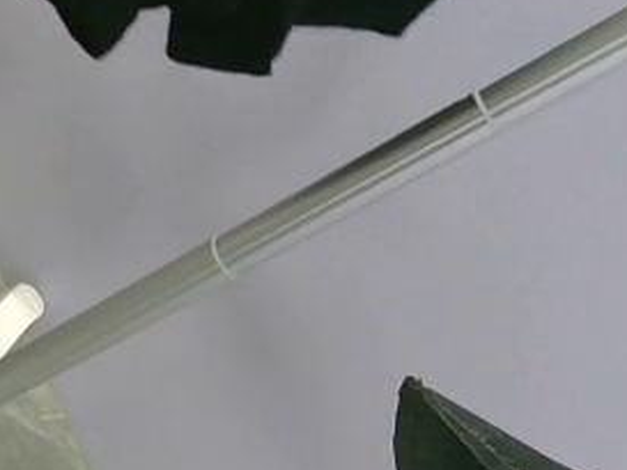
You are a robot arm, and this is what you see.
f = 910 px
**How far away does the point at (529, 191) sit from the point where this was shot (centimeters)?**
Around 60.9 centimeters.

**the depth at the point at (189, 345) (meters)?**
Around 0.672 meters.

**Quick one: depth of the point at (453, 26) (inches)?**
Close to 24.3 inches.

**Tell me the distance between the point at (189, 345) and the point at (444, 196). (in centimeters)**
approx 21.4 centimeters

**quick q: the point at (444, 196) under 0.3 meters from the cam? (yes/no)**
No.

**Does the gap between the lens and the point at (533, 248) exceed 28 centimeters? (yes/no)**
Yes.

